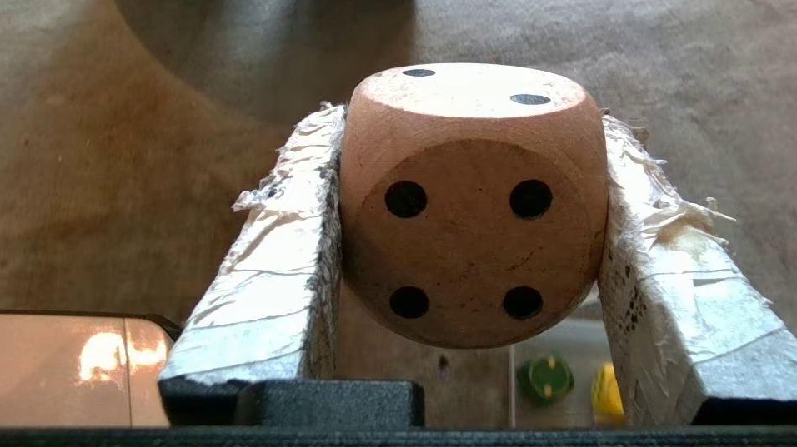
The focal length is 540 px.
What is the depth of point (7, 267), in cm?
71.5
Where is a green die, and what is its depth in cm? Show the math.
Pixel: (546, 378)
Edges: (522, 389), (570, 370)
Size in pixels = √((570 − 522)² + (389 − 370)²) = 52 px
True size ≈ 5.9 cm
Depth = focal length × true size ÷ size in pixels = 540 × 5.9 ÷ 52 = 61.3 cm
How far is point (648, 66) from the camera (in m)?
0.871
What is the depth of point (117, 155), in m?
0.791
